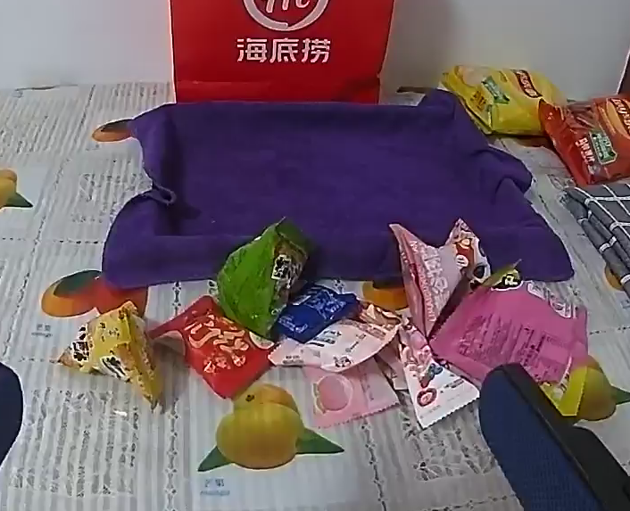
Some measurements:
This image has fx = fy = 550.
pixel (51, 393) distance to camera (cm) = 32
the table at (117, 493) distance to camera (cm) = 28
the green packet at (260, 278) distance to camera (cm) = 35
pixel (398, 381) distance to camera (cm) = 35
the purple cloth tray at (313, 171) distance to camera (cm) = 52
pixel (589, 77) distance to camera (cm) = 75
